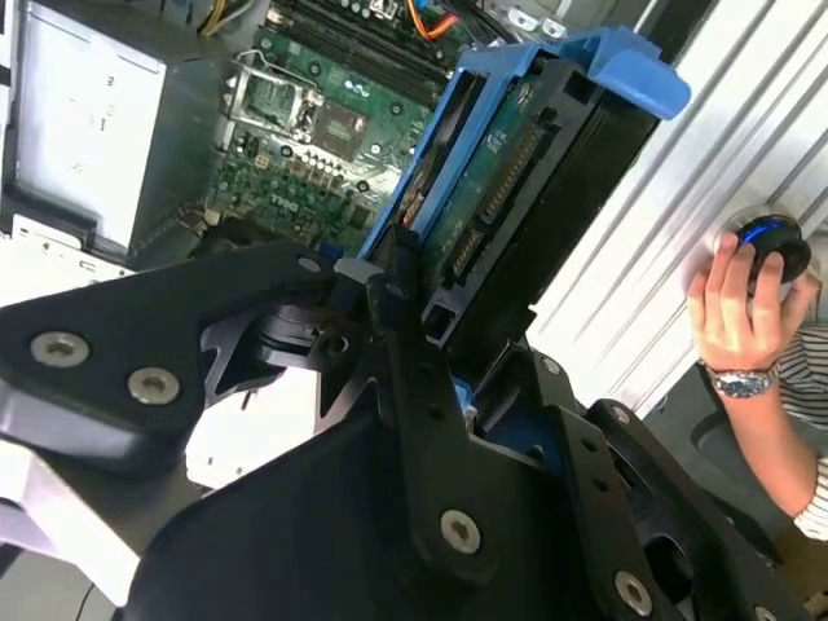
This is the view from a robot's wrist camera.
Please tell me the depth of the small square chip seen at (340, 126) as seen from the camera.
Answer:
approx. 44.7 centimeters
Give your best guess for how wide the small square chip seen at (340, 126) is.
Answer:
approx. 4.2 centimeters
